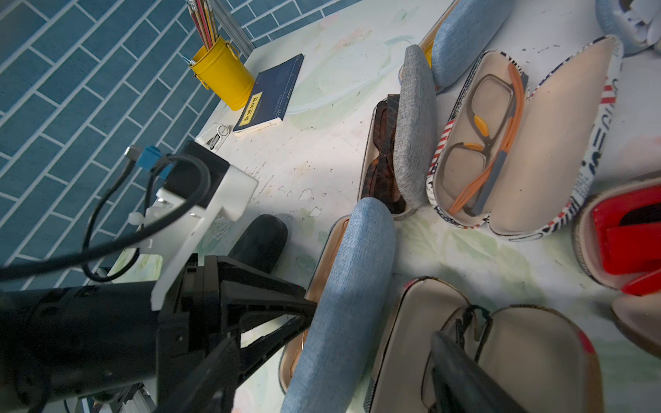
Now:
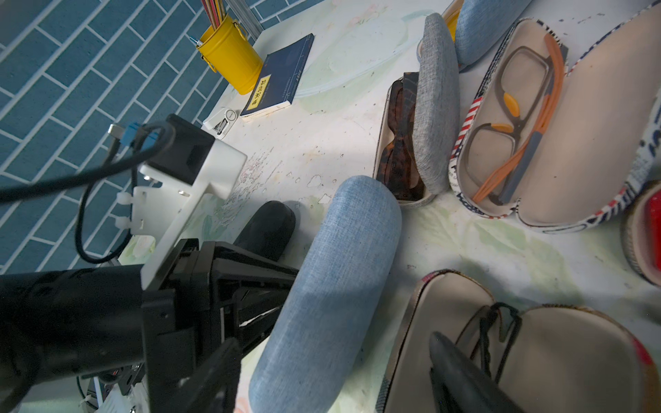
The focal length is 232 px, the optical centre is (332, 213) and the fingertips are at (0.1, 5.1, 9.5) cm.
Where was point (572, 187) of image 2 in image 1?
[533, 199]
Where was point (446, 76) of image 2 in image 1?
[423, 103]
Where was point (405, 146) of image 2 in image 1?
[388, 163]
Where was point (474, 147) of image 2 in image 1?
[449, 164]
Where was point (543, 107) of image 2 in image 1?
[508, 129]
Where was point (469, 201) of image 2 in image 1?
[445, 213]
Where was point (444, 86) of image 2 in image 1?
[422, 112]
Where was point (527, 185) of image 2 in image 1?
[497, 198]
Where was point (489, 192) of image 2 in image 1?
[463, 205]
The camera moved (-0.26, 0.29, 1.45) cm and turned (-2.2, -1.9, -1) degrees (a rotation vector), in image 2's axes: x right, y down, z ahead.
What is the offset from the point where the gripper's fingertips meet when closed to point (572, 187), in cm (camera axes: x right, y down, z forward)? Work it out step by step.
Match in image 1: (533, 199)
Lens distortion: small
With the camera's turn undone = (533, 199) rotated by (2.2, 1.9, 1) degrees = (548, 193)
Disparity in x = 548 − 572 = -24 px
Pixels from centre = 548 − 332 = 216 px
Depth = (focal length × move right − pixels from centre × move ahead) / disparity = (232 × (-0.26) − 216 × 1.45) / (-24) = (-60.32 − 313.2) / (-24) = -373.52 / (-24) = 15.6 cm
Right of the camera = (x − centre x) × depth / focal length = (572 − 332) × 15.6 / 232 = 16.1 cm
Down from the camera = (y − centre y) × depth / focal length = (187 − 213) × 15.6 / 232 = -1.7 cm
Offset = (right, down, depth) − fingertips = (16.1, -1.7, 15.6) − (0.1, 5.1, 9.5) = (16.0, -6.8, 6.1) cm
Would closing now pinch that exact spot? no
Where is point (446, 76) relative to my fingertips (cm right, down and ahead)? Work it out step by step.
Match in image 1: (423, 103)
Lens distortion: small, but non-square pixels can throw off triangulation
Depth by eye ≈ 17.8 cm
Right of the camera ≈ 8.7 cm
Down from the camera ≈ -9.8 cm
Offset = (right, down, depth) − fingertips = (8.7, -9.8, 17.8) − (0.1, 5.1, 9.5) = (8.6, -14.9, 8.3) cm
Would closing now pinch that exact spot? no
